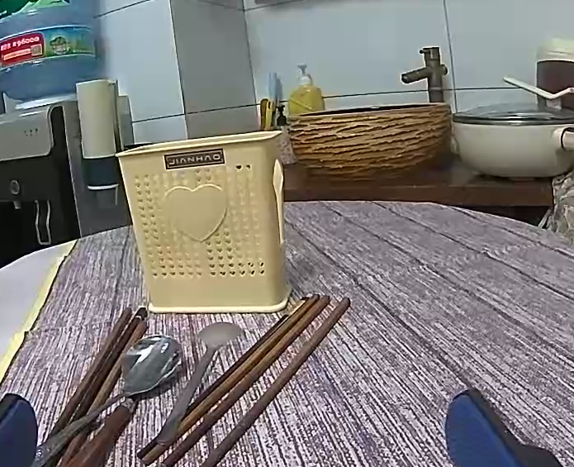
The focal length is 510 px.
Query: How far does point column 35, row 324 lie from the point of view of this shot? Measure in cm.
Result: Seen from the camera, point column 35, row 324 lies at a depth of 45.7cm.
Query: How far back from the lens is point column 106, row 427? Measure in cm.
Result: The camera sees point column 106, row 427 at a depth of 27.5cm.
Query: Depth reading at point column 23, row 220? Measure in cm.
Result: From the viewpoint of this photo, point column 23, row 220 is 109.2cm away.
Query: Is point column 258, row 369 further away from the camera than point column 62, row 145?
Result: No.
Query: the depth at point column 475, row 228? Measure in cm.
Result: The estimated depth of point column 475, row 228 from the camera is 63.8cm.
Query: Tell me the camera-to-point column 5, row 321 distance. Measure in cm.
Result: The distance from the camera to point column 5, row 321 is 46.7cm.
